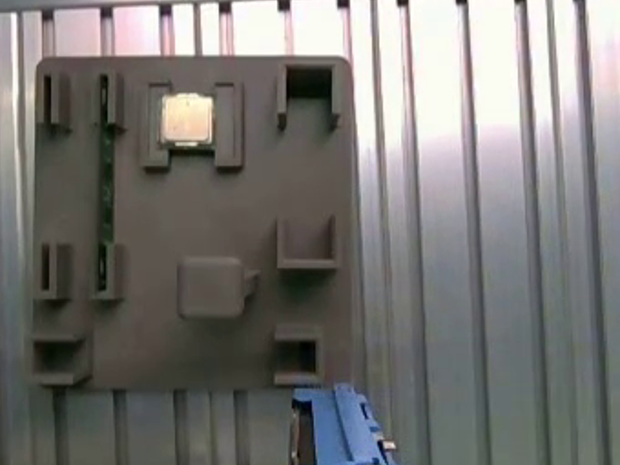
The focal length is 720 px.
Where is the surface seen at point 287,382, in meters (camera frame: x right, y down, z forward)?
(-0.014, 0.090, 0.432)

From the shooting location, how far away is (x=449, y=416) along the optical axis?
0.471 meters

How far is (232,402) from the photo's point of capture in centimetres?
47.0

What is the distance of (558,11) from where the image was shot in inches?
19.19

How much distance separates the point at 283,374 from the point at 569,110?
25.8cm

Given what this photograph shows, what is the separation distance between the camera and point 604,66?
485mm

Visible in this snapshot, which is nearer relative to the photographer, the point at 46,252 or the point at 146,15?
the point at 46,252

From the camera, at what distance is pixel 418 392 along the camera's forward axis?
473 mm

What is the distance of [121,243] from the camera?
18.29 inches

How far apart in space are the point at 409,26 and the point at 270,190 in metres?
0.146

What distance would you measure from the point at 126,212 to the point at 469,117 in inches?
9.21

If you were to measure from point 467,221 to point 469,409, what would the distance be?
4.86 inches

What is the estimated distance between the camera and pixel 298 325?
1.493 feet

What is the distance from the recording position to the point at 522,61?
0.485m

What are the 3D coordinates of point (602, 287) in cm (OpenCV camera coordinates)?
(19.4, 3.6, 47.6)

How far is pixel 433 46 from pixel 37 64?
259 mm

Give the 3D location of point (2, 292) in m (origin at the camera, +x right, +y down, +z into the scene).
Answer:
(-0.203, 0.040, 0.472)

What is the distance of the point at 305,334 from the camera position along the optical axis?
43.3 centimetres

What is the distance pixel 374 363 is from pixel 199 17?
0.844 feet
